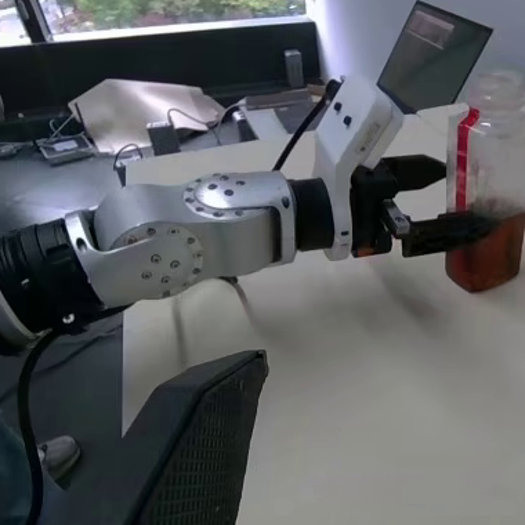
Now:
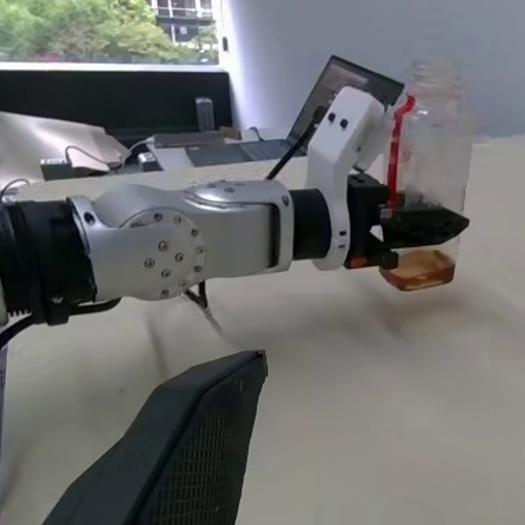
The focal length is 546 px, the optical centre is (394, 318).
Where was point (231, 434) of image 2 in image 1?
on the gripper
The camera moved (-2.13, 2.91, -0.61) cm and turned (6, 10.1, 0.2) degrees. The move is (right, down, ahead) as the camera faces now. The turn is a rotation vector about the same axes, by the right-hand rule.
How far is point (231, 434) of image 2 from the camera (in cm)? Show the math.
Same point in image 1: it moves with the camera, so can't triangulate
Estimated depth ≈ 8.4 cm
